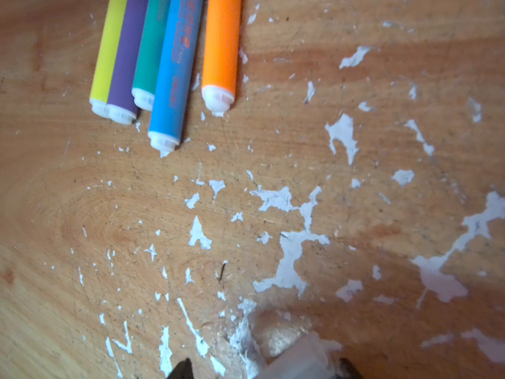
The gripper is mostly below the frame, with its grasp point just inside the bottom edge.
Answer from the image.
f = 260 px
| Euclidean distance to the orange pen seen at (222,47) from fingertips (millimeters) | 130 |
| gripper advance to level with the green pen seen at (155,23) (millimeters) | 106 |
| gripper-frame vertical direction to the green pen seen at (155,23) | up |
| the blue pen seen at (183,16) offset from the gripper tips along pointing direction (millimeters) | 99 |
